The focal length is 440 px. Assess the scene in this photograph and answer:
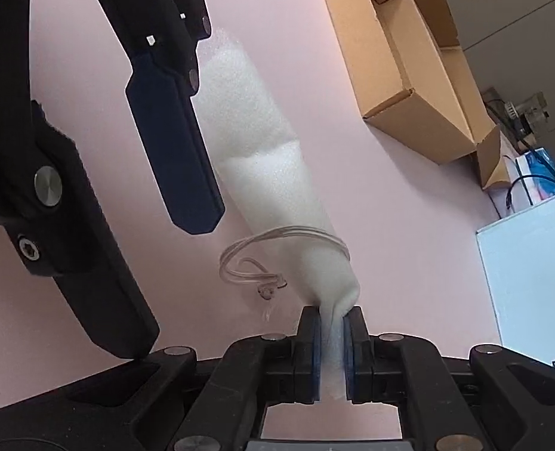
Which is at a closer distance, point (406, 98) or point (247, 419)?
point (247, 419)

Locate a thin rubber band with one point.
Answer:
(281, 239)

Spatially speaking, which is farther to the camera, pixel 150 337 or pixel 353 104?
pixel 353 104

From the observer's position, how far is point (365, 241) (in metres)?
0.300

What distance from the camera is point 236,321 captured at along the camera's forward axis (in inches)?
7.75

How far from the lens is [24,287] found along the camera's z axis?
0.135 m

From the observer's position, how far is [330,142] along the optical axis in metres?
0.317

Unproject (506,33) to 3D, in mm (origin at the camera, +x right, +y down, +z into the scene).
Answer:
(1129, -970, 1873)

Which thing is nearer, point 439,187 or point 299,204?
point 299,204

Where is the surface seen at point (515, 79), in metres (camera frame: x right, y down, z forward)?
(1.353, -0.842, 2.205)

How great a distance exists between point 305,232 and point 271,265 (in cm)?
2.1

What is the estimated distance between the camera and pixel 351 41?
1.285ft

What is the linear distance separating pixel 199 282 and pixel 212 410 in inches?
4.88

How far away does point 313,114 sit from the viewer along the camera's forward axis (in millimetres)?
316

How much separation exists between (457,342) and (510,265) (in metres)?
0.151

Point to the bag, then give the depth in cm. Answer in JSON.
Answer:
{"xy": [257, 147], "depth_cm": 16.9}

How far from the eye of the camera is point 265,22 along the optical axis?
31.9 centimetres

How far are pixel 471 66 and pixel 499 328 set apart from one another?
208.6 centimetres

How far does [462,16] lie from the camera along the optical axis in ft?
5.864
